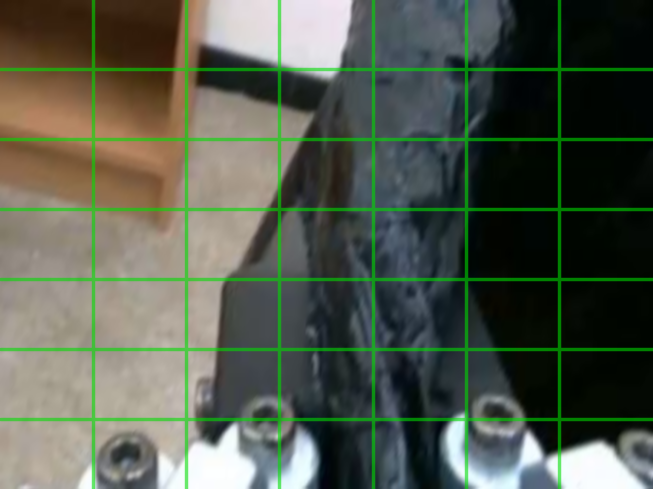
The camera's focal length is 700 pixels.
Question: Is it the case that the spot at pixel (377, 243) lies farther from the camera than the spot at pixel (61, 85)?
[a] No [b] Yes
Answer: a

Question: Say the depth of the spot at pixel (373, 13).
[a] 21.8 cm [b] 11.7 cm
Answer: b

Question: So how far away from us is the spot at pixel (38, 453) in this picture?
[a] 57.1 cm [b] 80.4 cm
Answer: a

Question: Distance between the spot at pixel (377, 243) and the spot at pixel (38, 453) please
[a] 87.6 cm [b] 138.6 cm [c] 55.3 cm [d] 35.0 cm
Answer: c

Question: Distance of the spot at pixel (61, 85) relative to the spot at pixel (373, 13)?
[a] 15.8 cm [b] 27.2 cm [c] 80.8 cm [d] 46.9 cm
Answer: c

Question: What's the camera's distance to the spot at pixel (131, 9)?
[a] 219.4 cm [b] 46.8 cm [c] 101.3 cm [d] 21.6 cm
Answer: c

